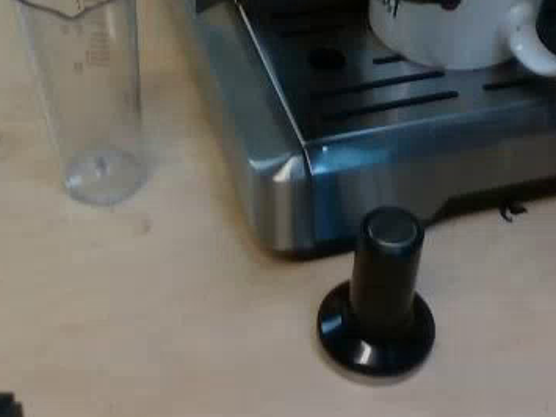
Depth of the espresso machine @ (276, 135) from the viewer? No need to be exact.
About 41 cm.
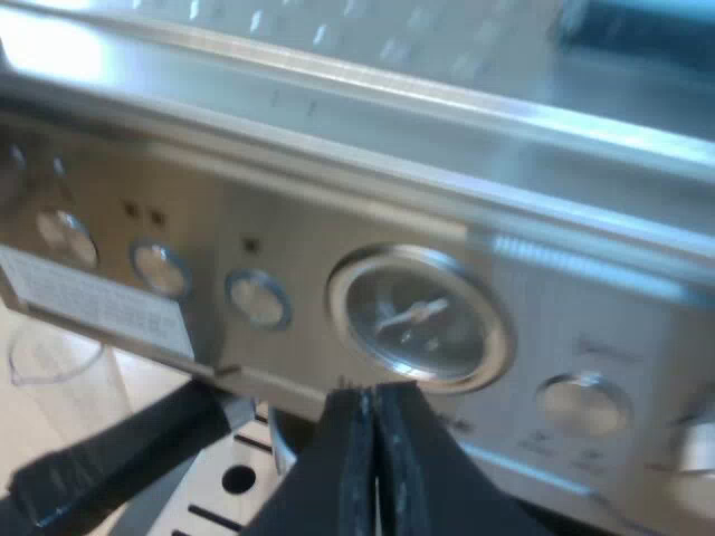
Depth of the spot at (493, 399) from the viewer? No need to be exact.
About 17 cm.
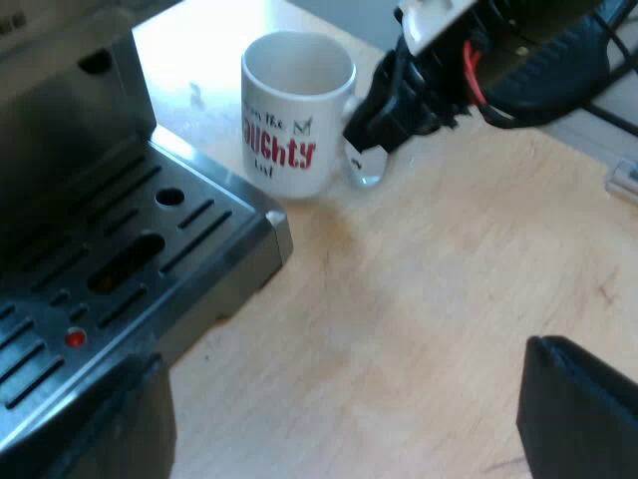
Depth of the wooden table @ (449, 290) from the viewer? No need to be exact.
About 47 cm.
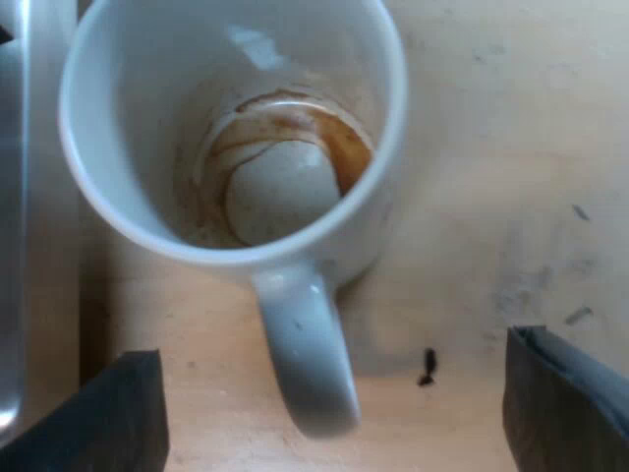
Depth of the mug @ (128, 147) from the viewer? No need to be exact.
About 16 cm.
